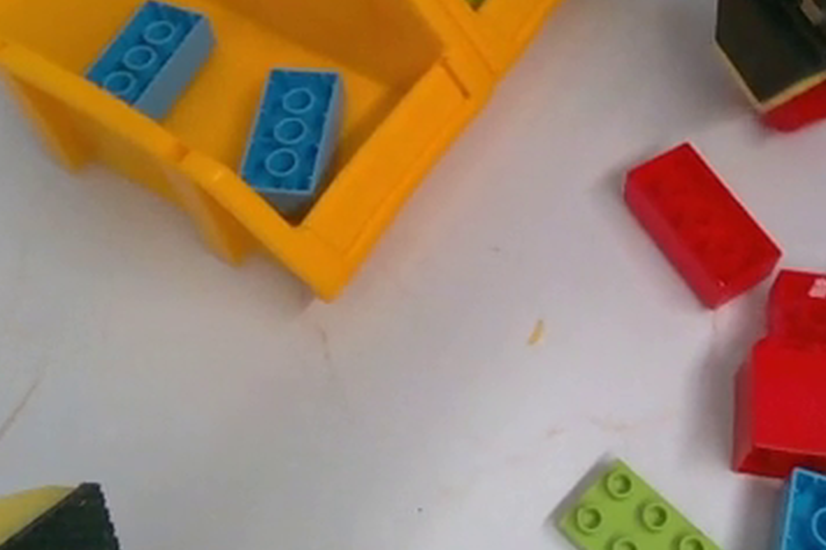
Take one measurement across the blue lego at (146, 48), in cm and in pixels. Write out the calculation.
Physical span ≈ 3.6 cm
Edges: (123, 31), (188, 80)
Apparent span = √((188 - 123)² + (80 - 31)²) = 81 px
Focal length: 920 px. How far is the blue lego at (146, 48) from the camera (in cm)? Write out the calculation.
Distance from the camera = focal length · physical span / apparent span = 920 · 3.6 / 81 = 40.9 cm
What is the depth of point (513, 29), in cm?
40.2
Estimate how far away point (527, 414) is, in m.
0.344
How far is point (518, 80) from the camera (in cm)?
43.2
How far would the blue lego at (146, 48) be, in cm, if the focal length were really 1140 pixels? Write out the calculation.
Distance from the camera = focal length · physical span / apparent span = 1140 · 3.6 / 81 = 50.7 cm
